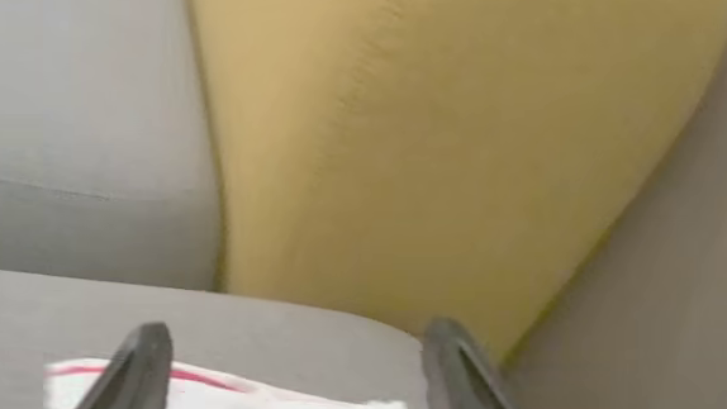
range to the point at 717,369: 50 cm
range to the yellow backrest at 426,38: 44 cm
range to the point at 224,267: 59 cm
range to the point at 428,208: 51 cm
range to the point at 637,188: 56 cm
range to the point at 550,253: 58 cm
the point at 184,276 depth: 56 cm
